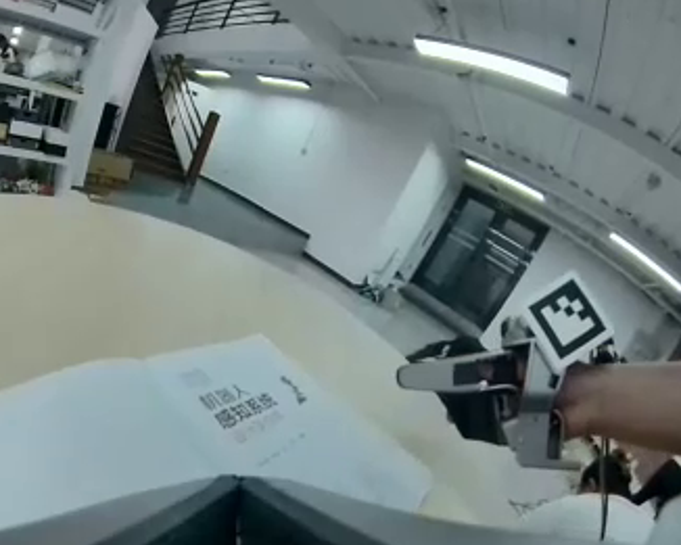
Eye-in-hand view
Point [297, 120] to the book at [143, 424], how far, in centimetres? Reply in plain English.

distance from point [297, 120] to the book at [143, 424] is roughly 581 centimetres

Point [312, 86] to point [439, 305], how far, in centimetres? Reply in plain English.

distance from point [312, 86] to point [439, 305] is roughly 468 centimetres

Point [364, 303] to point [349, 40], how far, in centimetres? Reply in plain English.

distance from point [364, 303] to point [349, 40] is roughly 336 centimetres

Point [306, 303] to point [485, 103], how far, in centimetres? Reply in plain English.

distance from point [306, 303] to point [485, 103] is roughly 410 centimetres

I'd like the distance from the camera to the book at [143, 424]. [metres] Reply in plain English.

From the lens, the book at [143, 424] is about 0.18 metres away.

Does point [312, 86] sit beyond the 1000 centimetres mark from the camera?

No.

